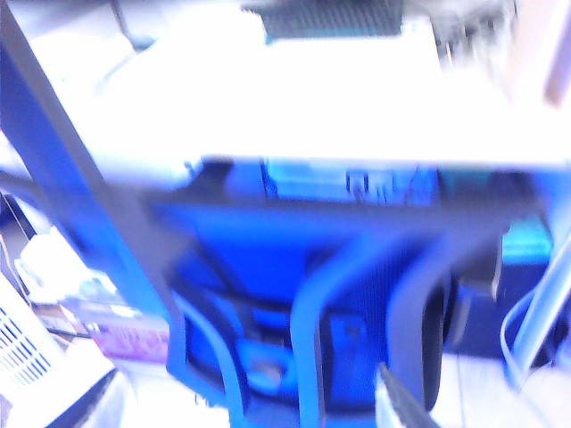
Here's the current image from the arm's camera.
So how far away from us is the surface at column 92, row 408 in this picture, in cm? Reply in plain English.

The camera sees the surface at column 92, row 408 at a depth of 8.0 centimeters.

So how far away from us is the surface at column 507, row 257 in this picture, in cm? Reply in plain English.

The camera sees the surface at column 507, row 257 at a depth of 86.0 centimeters.

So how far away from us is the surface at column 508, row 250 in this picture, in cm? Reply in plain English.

The camera sees the surface at column 508, row 250 at a depth of 85.8 centimeters.

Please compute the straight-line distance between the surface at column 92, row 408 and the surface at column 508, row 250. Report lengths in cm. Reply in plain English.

Measured in 3D, the distance from the surface at column 92, row 408 to the surface at column 508, row 250 is 92.5 centimeters.

